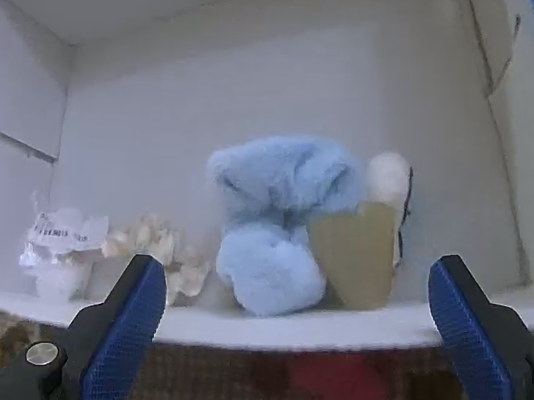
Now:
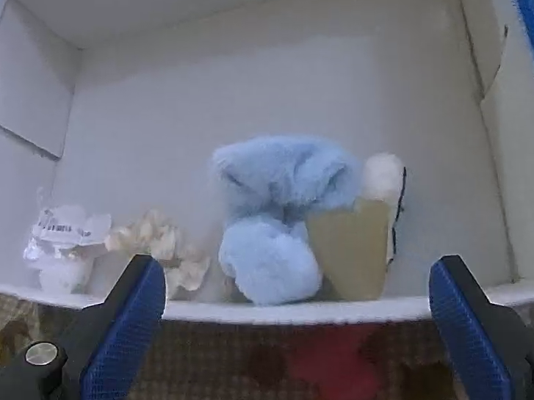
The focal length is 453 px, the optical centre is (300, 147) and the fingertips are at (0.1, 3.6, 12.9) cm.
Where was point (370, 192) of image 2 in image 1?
[374, 194]
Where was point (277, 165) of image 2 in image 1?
[276, 167]
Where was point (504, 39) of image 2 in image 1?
[516, 28]
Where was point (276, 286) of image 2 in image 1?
[277, 296]
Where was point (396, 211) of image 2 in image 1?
[402, 214]
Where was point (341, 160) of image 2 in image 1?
[342, 160]
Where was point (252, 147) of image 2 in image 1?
[250, 150]
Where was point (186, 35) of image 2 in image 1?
[183, 29]
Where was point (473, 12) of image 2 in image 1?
out of view
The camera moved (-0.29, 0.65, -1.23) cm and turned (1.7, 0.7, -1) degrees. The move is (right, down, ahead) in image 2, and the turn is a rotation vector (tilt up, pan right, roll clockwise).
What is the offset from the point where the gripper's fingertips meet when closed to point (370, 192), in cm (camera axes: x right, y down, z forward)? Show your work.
Same point in image 1: (374, 194)
Lens distortion: small
Corrected for the turn = (374, 194) rotated by (-1.7, -0.7, 1) degrees = (368, 209)
Disparity in y = 209 - 192 = 17 px
Pixels from centre = 209 - 147 = 62 px
Depth = (focal length * move down - pixels from centre * move ahead) / disparity = (453 * 0.65 - 62 * (-1.23)) / 17 = (294.45 - (-76.26)) / 17 = 370.71 / 17 = 21.8 cm
Right of the camera = (x - centre x) * depth / focal length = (370 - 300) * 21.8 / 453 = 3.4 cm
Down from the camera = (y - centre y) * depth / focal length = (192 - 147) * 21.8 / 453 = 2.2 cm
Offset = (right, down, depth) - fingertips = (3.4, 2.2, 21.8) - (0.1, 3.6, 12.9) = (3.3, -1.4, 8.9) cm
If I closed now, would that point be between the fingertips? no
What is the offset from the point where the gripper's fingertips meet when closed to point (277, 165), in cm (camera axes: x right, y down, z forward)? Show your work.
Same point in image 1: (276, 167)
Lens distortion: small
Corrected for the turn = (276, 167) rotated by (-1.7, -0.7, 1) degrees = (270, 180)
Disparity in y = 180 - 165 = 15 px
Pixels from centre = 180 - 147 = 33 px
Depth = (focal length * move down - pixels from centre * move ahead) / disparity = (453 * 0.65 - 33 * (-1.23)) / 15 = (294.45 - (-40.59)) / 15 = 335.04 / 15 = 22.3 cm
Right of the camera = (x - centre x) * depth / focal length = (277 - 300) * 22.3 / 453 = -1.1 cm
Down from the camera = (y - centre y) * depth / focal length = (165 - 147) * 22.3 / 453 = 0.9 cm
Offset = (right, down, depth) - fingertips = (-1.1, 0.9, 22.3) - (0.1, 3.6, 12.9) = (-1.2, -2.7, 9.4) cm
If I closed now, would that point be between the fingertips? no
